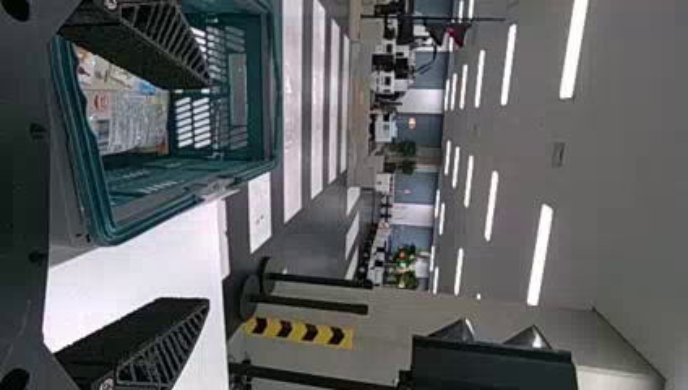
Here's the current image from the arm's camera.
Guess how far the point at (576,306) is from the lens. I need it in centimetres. I'd estimate 311.2cm.
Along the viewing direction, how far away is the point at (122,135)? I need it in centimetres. 35.2cm from the camera.
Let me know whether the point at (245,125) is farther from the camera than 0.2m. Yes.
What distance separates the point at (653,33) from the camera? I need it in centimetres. It's about 241.7cm away.
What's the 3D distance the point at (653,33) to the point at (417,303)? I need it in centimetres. Roughly 257.9cm.
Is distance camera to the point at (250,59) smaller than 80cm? Yes.
